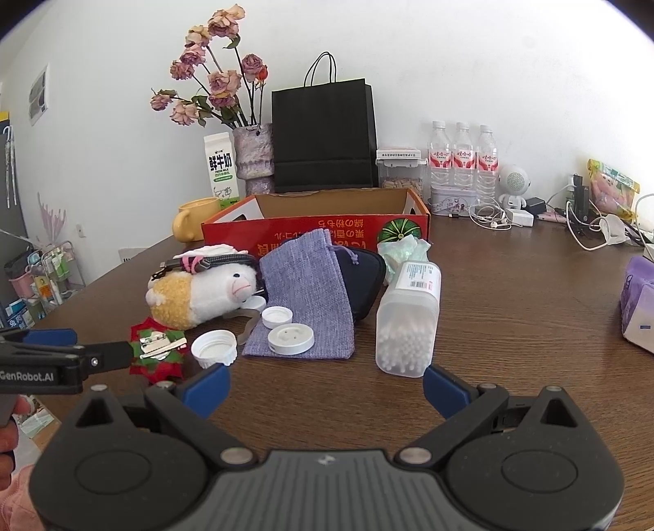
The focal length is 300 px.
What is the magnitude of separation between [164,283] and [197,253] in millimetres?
62

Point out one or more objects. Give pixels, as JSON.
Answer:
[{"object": "open red cardboard box", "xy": [315, 229]}, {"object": "clear cotton swab box", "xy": [409, 323]}, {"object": "purple tissue pack", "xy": [638, 302]}]

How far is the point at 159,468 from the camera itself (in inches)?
1.83

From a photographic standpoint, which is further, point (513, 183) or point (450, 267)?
point (513, 183)

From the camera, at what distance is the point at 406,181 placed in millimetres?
662

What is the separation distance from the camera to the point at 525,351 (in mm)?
234

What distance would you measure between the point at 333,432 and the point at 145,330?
0.18 m

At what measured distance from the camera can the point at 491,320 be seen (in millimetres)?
282

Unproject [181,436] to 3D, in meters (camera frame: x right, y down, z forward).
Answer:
(-0.035, 0.034, 0.061)

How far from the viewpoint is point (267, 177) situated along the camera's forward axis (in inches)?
30.37

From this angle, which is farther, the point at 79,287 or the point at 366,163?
the point at 79,287

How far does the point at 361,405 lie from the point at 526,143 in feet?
2.63

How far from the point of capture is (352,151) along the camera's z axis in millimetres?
666

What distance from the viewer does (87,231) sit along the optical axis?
1277 millimetres

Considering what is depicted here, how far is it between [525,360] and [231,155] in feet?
2.57

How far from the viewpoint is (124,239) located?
3.945 feet

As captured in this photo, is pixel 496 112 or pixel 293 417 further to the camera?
pixel 496 112

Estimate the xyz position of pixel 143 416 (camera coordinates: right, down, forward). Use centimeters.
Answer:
(-5.4, 3.6, 7.3)
